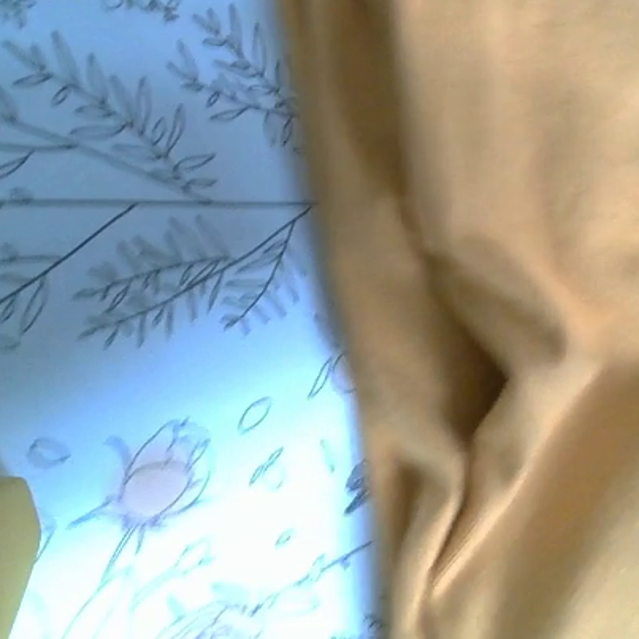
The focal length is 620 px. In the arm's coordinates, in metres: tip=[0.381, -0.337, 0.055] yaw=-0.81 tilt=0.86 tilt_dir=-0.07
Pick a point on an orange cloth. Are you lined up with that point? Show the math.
Orange cloth: at (471, 135)
Where the gripper would land if it went straight down: (224, 463)
Offset right in the image ≈ 0.039 m
Offset up in the image ≈ 0.064 m
Image right, in the arm's axes = (cos(yaw), sin(yaw)) = (cos(-0.81), sin(-0.81)) = (0.689, -0.724)
Image up, in the arm's axes = (-sin(yaw), cos(yaw)) = (0.724, 0.689)
Move = offset right * image right + offset up * image up = 0.039 * (0.689, -0.724) + 0.064 * (0.724, 0.689) = (0.073, 0.016) m
Goal = tip + move = (0.381, -0.337) + (0.073, 0.016) = (0.454, -0.321) m
Distance to move = sqrt(0.073^2 + 0.016^2) = 0.075 m
Lined up (within 0.02 m)? 0.075 >= 0.02, so no
